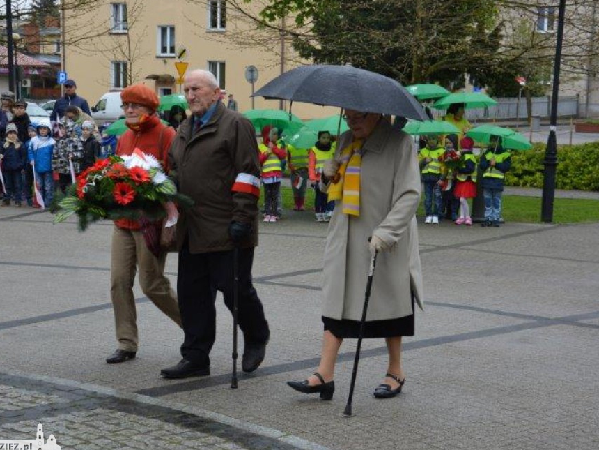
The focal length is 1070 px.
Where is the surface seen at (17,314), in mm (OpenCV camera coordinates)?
(-2391, 755, 9055)

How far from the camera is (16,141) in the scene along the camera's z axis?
18010mm

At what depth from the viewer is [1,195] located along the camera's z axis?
1885 centimetres

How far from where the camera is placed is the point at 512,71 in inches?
894

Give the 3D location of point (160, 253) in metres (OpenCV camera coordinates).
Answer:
(-0.93, 0.19, 7.15)

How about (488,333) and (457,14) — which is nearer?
(488,333)

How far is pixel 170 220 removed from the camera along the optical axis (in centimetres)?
679

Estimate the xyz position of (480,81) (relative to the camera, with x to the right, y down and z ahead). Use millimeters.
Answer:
(4793, -3805, 28448)

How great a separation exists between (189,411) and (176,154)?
5.79 feet

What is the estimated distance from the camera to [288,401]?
6.46 metres

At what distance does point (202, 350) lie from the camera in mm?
6982

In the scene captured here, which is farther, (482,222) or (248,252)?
(482,222)

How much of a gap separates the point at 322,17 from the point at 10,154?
822 cm

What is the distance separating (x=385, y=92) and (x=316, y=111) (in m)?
48.0

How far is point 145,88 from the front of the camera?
286 inches

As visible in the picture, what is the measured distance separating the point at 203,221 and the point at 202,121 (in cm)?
64

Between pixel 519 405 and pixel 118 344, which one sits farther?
pixel 118 344

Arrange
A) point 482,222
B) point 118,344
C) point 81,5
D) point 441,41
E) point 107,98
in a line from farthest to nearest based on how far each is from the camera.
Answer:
point 107,98 > point 81,5 > point 441,41 > point 482,222 > point 118,344

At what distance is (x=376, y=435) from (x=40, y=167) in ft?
42.6

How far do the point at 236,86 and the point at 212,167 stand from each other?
5031cm

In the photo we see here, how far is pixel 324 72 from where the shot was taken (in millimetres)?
6284

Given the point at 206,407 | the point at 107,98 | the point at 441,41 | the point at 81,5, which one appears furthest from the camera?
the point at 107,98

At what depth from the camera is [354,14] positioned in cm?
2322
